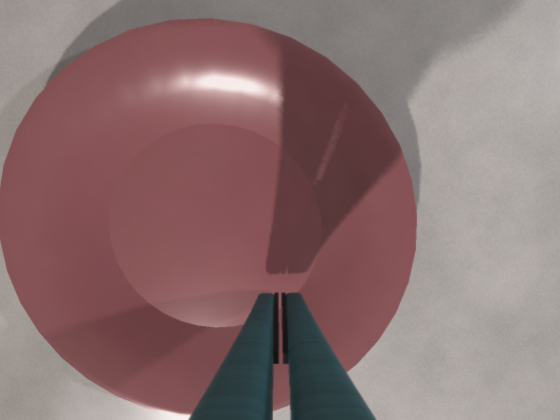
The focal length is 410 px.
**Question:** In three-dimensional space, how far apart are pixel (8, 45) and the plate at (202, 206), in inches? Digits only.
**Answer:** 3.5

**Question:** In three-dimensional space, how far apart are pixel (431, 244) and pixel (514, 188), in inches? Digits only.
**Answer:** 1.5

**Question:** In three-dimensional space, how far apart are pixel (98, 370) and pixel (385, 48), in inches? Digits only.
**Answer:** 6.3

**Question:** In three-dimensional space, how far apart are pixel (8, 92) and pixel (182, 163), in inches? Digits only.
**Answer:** 2.6

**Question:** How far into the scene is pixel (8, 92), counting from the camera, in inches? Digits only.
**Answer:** 5.8

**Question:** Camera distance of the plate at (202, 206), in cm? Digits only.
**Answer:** 15.5

